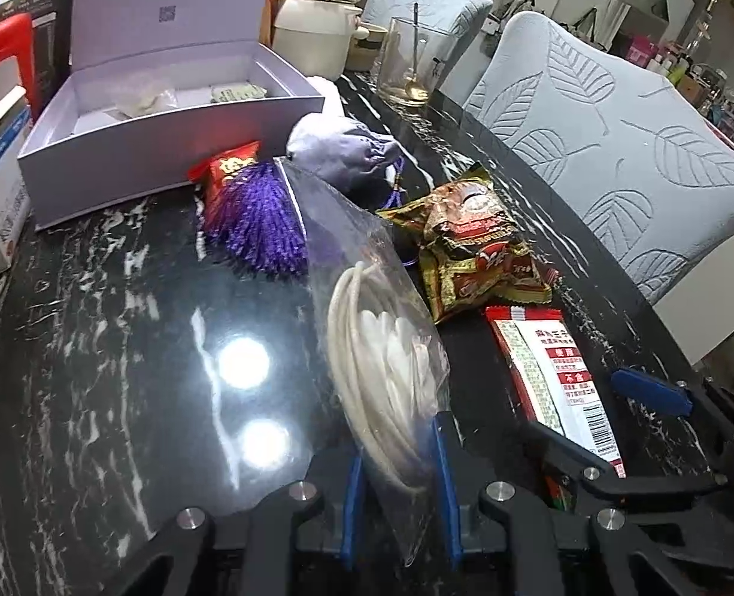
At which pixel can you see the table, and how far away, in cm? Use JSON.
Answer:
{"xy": [100, 352], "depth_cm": 14.1}

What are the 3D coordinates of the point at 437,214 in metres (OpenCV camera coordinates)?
(0.039, -0.047, 0.198)

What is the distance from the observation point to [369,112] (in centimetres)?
38.0

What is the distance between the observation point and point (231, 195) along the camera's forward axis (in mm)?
193

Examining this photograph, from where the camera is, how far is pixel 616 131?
354 millimetres

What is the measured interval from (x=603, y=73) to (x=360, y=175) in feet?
1.388

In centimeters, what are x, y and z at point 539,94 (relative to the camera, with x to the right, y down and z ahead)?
(23.7, -29.6, 42.5)

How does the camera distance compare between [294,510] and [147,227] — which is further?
[147,227]

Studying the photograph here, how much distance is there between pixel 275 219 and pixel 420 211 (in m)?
0.082

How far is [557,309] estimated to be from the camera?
22.1 centimetres

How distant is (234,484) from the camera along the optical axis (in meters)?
0.122

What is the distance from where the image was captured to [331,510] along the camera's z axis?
72 millimetres

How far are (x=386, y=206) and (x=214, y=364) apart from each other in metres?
0.159

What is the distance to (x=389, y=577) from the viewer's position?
10.9cm

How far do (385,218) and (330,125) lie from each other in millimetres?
82

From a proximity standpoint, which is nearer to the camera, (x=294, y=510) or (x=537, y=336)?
(x=294, y=510)

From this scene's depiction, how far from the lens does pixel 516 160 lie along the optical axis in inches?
15.57

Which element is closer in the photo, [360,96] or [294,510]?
[294,510]
